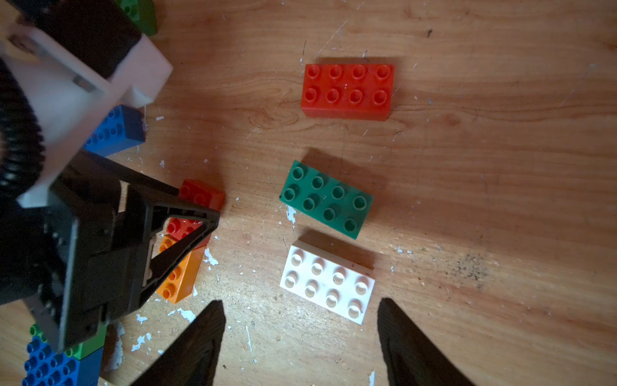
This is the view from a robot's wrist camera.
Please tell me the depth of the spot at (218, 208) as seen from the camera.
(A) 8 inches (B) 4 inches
A
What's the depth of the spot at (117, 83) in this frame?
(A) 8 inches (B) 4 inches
B
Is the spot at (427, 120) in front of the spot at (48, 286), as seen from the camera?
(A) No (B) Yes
A
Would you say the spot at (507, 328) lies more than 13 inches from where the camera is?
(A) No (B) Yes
A
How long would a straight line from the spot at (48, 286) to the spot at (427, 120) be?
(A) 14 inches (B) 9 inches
B
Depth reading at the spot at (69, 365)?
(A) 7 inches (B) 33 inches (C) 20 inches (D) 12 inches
A
